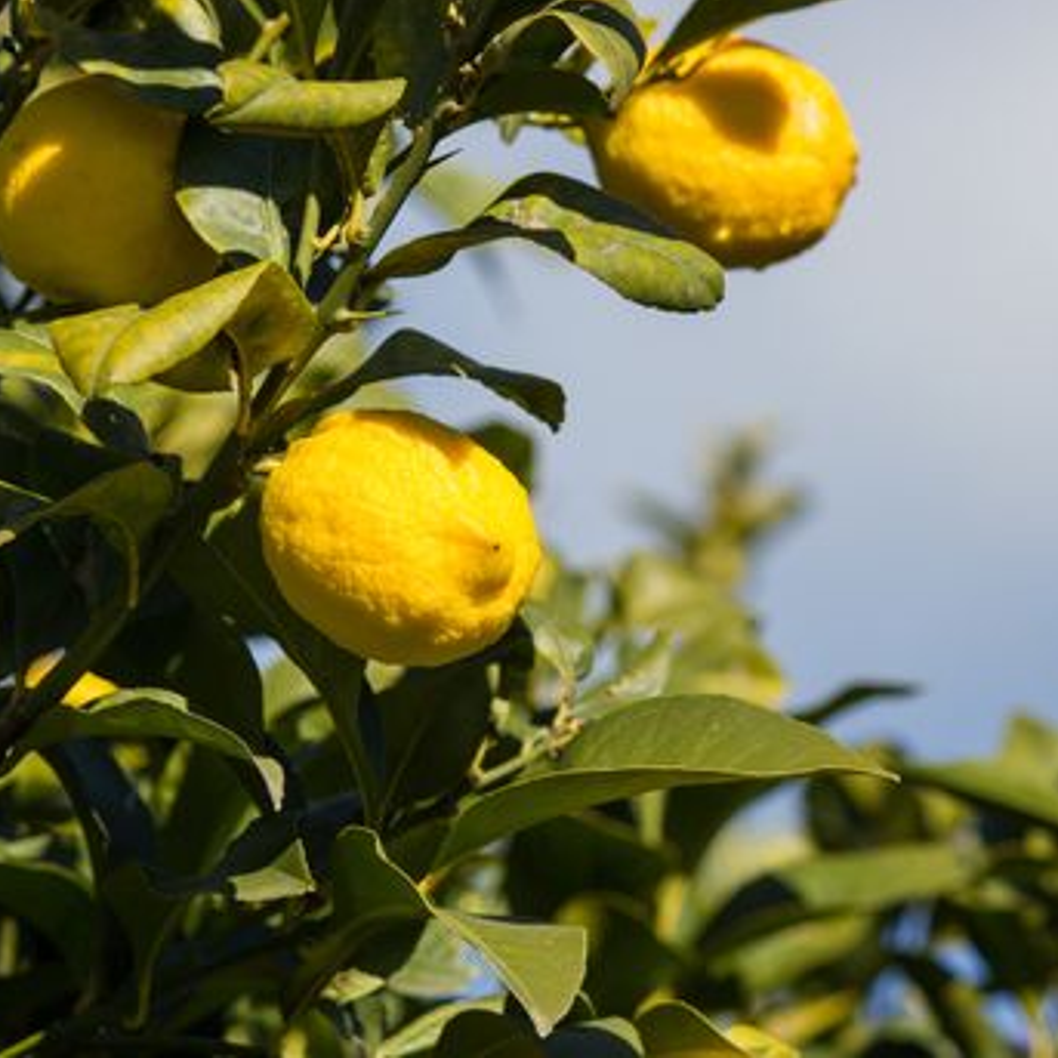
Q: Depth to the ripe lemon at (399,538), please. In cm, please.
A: 88.7 centimetres.
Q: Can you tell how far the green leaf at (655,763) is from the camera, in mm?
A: 930 millimetres.
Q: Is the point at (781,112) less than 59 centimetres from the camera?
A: No.
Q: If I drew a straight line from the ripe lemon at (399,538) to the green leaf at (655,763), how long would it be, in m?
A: 0.100 metres.
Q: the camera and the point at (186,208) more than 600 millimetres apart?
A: Yes.
